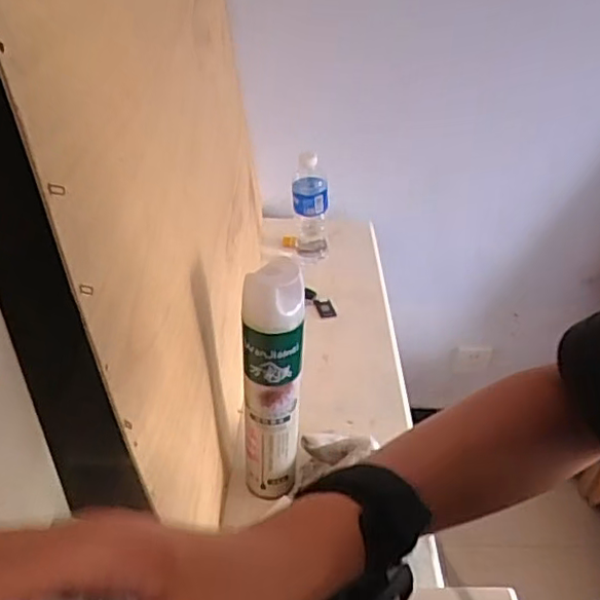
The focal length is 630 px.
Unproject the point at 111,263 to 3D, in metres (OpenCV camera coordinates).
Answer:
(-0.128, -0.025, 0.428)

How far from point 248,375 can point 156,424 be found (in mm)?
182

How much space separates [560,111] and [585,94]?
4.9 centimetres

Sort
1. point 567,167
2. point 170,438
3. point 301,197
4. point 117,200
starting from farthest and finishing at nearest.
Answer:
1. point 567,167
2. point 301,197
3. point 170,438
4. point 117,200

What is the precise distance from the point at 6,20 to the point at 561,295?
5.134ft

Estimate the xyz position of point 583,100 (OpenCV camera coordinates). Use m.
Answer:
(0.501, -0.354, 1.116)

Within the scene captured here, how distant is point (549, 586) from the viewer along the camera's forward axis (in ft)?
2.030

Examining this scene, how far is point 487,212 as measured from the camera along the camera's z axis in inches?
54.72

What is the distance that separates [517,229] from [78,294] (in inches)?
49.28

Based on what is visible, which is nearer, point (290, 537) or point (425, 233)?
point (290, 537)

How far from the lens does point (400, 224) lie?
55.95 inches

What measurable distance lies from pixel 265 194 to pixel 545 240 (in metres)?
0.667

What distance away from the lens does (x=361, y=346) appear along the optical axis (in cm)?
106.9

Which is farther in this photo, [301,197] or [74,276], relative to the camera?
[301,197]

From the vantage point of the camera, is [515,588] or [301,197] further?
[301,197]

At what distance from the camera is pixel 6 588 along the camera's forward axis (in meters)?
0.188

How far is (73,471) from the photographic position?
2.377ft

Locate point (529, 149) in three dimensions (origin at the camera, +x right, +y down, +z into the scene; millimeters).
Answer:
(444, -291, 1222)

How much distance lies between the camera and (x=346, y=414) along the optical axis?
36.79 inches

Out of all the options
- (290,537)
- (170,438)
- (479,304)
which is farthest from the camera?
(479,304)

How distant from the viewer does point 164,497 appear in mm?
537

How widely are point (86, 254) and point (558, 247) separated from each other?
4.448 feet

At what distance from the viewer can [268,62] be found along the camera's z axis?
3.508 ft
